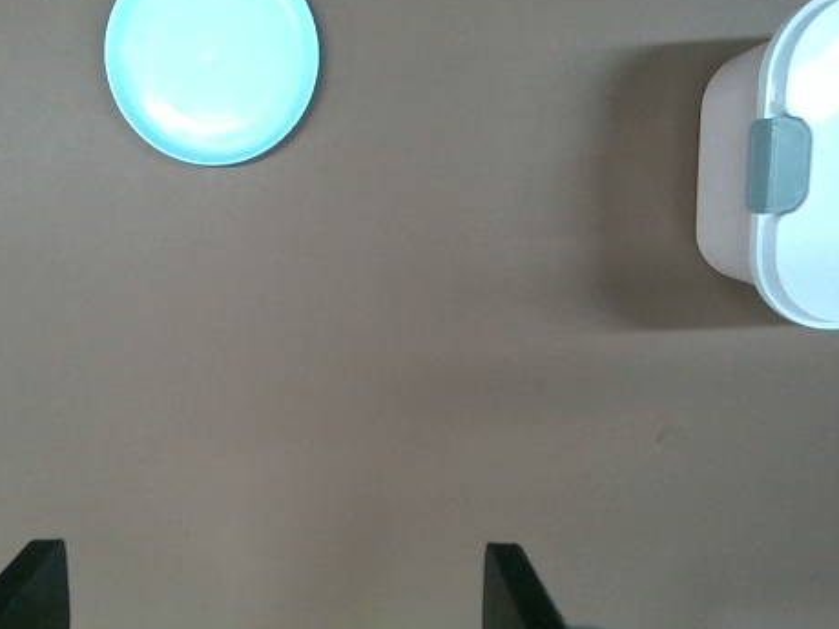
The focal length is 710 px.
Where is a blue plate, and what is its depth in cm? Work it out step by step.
Pixel: (210, 44)
Edge pixels: (104, 53), (318, 53)
Size in the image = 318 - 104 = 214 px
True size ≈ 18.5 cm
Depth = focal length * true size / size in the image = 710 * 18.5 / 214 = 61.4 cm
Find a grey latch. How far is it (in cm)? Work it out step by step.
Pixel: (781, 139)
Edge pixels: (778, 117), (778, 212)
Size in the image = 212 - 117 = 95 px
True size ≈ 6.5 cm
Depth = focal length * true size / size in the image = 710 * 6.5 / 95 = 48.6 cm
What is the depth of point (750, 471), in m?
0.690
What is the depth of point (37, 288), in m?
0.664
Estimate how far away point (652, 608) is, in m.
0.718
